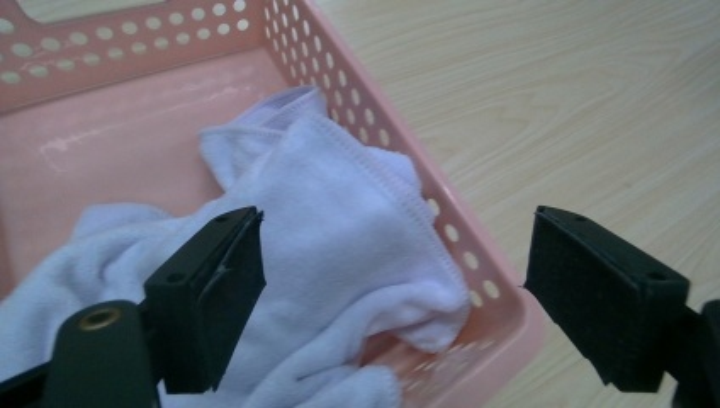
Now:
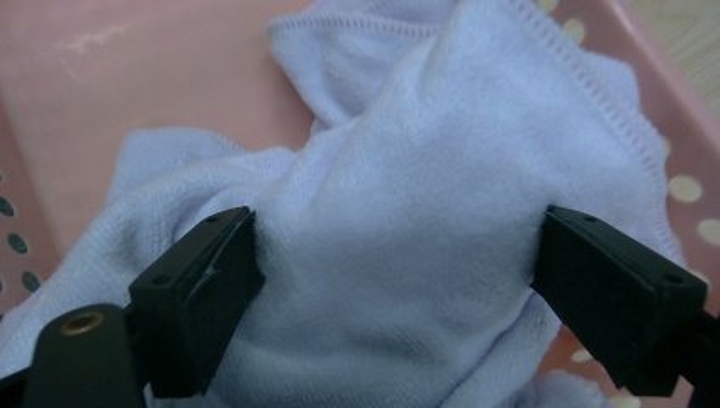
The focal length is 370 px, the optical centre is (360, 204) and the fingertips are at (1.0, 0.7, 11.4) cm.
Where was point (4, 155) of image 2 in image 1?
out of view
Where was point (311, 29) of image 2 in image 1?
[224, 136]
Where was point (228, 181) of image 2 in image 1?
[148, 234]
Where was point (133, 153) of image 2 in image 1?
[88, 220]
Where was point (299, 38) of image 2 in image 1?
[216, 141]
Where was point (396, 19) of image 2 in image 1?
[279, 130]
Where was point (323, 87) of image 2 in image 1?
[230, 173]
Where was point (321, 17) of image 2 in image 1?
[230, 128]
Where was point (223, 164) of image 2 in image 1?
[150, 224]
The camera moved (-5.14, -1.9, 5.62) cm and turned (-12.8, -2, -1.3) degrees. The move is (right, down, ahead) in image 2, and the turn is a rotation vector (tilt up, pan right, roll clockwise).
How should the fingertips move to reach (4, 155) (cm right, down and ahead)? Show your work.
In image 1: out of view, so can't triangulate
Depth ≈ 14.5 cm
Right of the camera ≈ -14.1 cm
Down from the camera ≈ -1.9 cm
From the fingertips = (right, down, depth) - fingertips = (-14.1, -1.9, 14.5) - (1.0, 0.7, 11.4) = (-15.1, -2.6, 3.1) cm
Between the fingers? no
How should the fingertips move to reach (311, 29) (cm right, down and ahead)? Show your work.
In image 1: (224, 136)
Lens distortion: small
With the camera's turn undone = (224, 136) rotated by (12.8, 2, 1.3) degrees = (232, 44)
Parallax in x = 232 - 311 = -79 px
Pixels from centre = 232 - 360 = -128 px
Depth = (focal length * move right - pixels from centre * move ahead) / parallax = (370 * (-5.14) - (-128) * 5.62) / (-79) = (-1901.8 - (-719.36)) / (-79) = -1182.44 / (-79) = 15.0 cm
Right of the camera = (x - centre x) * depth / focal length = (311 - 360) * 15.0 / 370 = -2.0 cm
Down from the camera = (y - centre y) * depth / focal length = (29 - 204) * 15.0 / 370 = -7.1 cm
From the fingertips = (right, down, depth) - fingertips = (-2.0, -7.1, 15.0) - (1.0, 0.7, 11.4) = (-3.0, -7.8, 3.6) cm
Between the fingers? no
